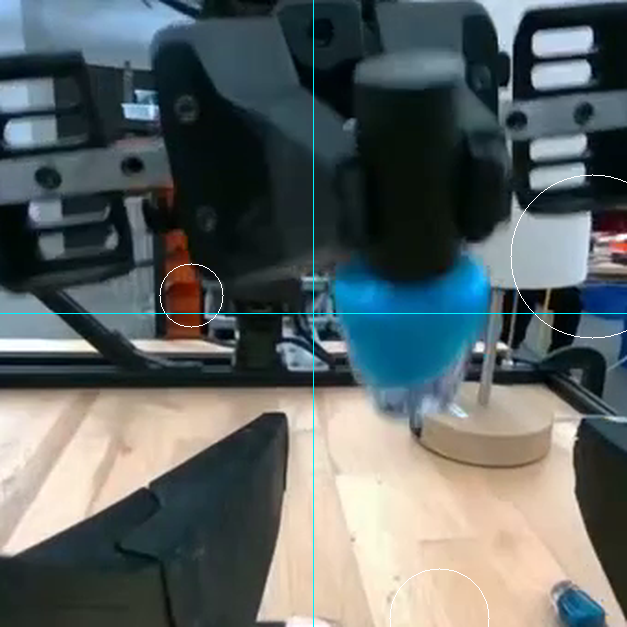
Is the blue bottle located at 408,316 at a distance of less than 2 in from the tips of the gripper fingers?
yes
